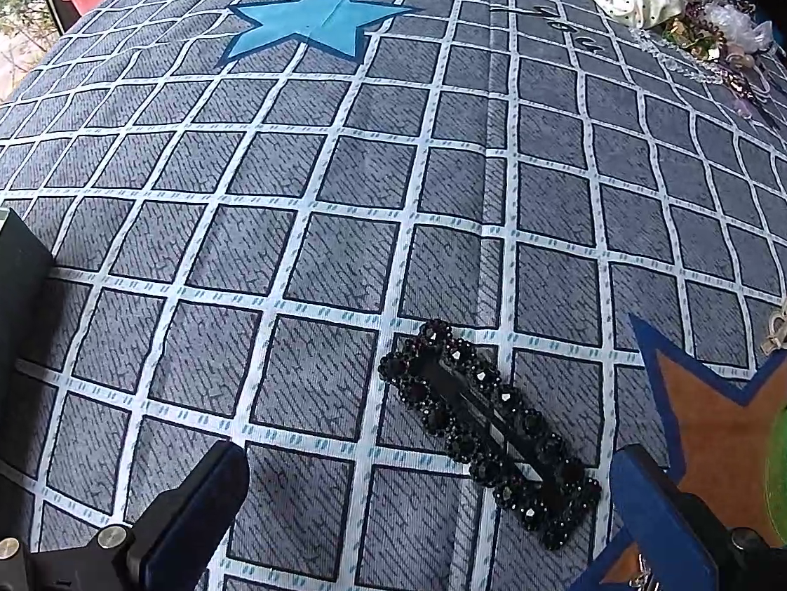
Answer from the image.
What does the black beaded hair clip measure across?
a: 4.4 in b: 2.2 in c: 1.0 in d: 0.5 in
c

What is the depth value of the black beaded hair clip?
a: 1.6 in b: 2.3 in c: 5.1 in d: 3.4 in
c

How far back from the lens is the blue star @ (x=326, y=16)?
a: 13.2 in b: 8.7 in
b

